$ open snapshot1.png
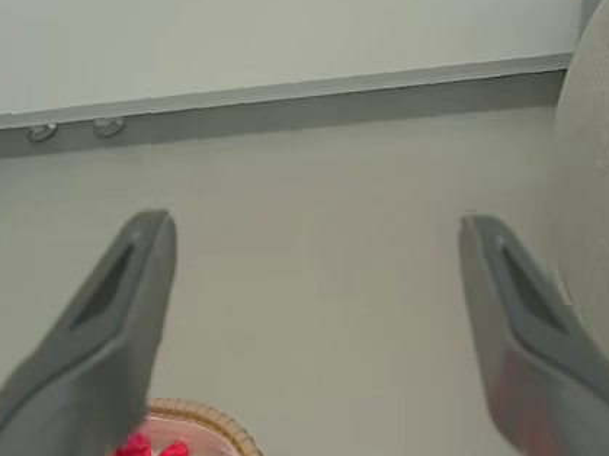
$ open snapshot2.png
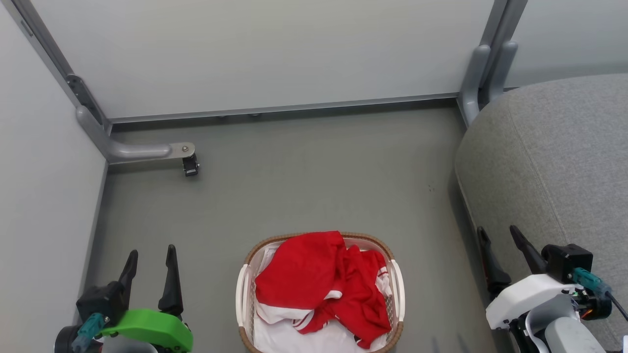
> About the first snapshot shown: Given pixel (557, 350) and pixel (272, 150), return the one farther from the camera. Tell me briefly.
Pixel (272, 150), I'd say.
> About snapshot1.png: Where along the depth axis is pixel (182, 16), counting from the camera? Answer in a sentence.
I'd say 717 mm.
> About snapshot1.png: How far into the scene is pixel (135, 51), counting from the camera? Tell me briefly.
Close to 748 mm.
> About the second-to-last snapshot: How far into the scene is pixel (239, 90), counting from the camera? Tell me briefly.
Looks like 782 mm.
